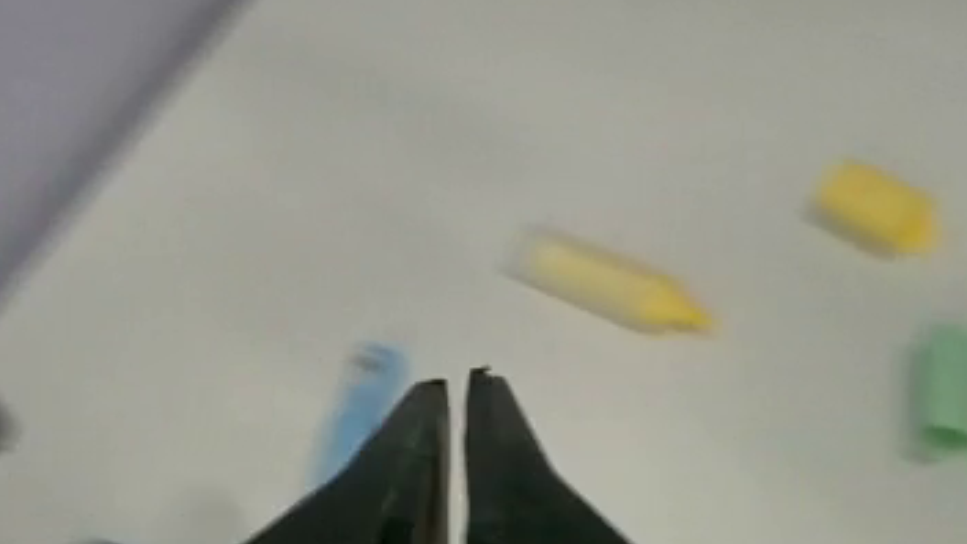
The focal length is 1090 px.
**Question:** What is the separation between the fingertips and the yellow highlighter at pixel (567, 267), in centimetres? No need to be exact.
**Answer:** 32 centimetres.

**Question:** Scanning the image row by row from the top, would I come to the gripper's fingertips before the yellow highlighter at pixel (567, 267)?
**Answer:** No.

